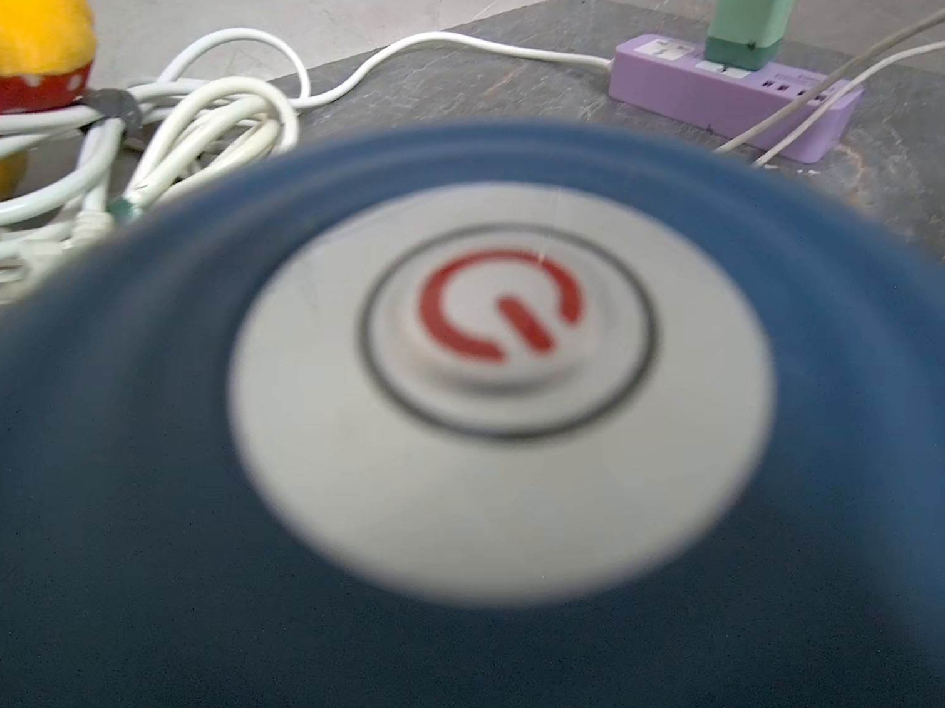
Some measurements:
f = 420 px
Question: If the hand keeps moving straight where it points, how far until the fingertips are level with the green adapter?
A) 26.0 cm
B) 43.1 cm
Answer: A

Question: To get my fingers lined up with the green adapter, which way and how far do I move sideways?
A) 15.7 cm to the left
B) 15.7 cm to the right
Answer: B

